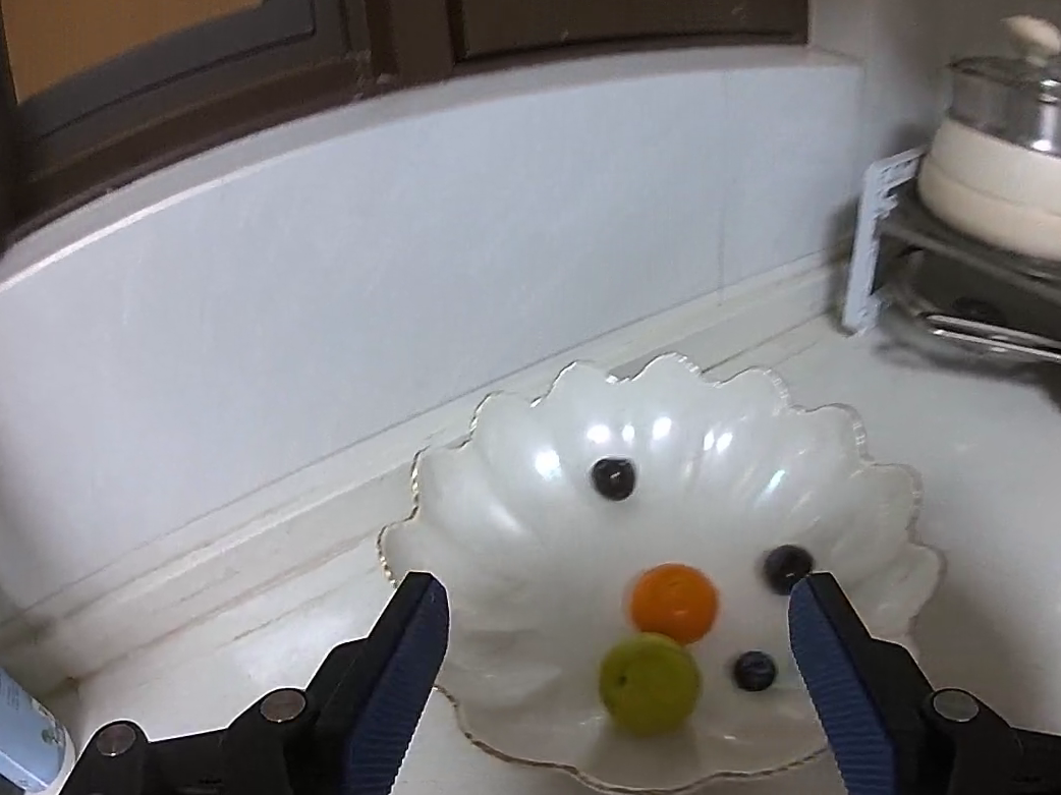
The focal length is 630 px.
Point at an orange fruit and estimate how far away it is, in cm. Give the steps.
Location: (673, 600)
Edges: (632, 587), (715, 614)
Span in pixels = √((715 − 632)² + (614 − 587)²) = 87 px
Physical span ≈ 4.5 cm
Depth = focal length × physical span ÷ span in pixels = 630 × 4.5 ÷ 87 = 32.6 cm
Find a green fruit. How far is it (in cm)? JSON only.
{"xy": [645, 678], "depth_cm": 25.8}
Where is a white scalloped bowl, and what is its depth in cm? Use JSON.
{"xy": [537, 563], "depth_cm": 36.5}
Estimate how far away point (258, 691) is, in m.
0.297
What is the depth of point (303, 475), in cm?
35.7
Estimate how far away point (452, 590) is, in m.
0.320
